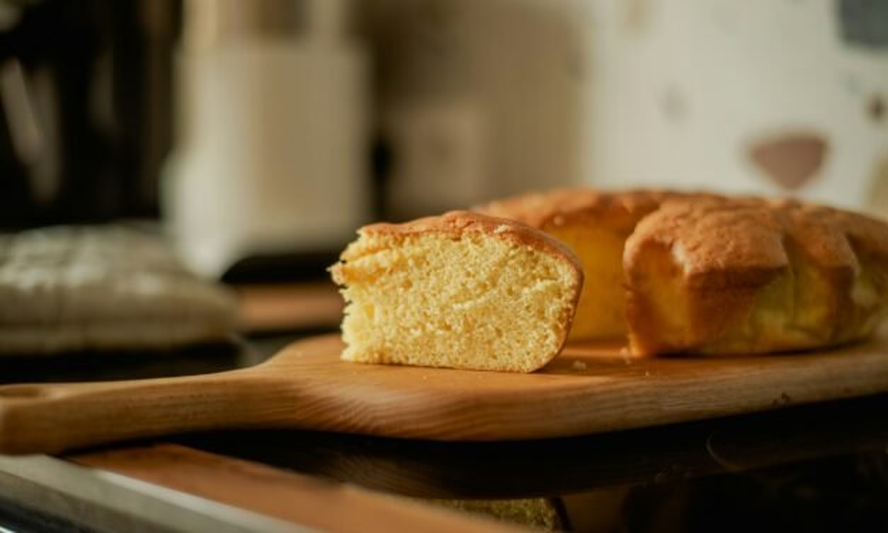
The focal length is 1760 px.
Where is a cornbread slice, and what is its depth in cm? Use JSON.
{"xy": [456, 294], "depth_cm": 71.0}
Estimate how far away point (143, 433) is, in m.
0.657
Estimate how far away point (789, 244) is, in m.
0.768
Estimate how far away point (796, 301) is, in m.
0.765
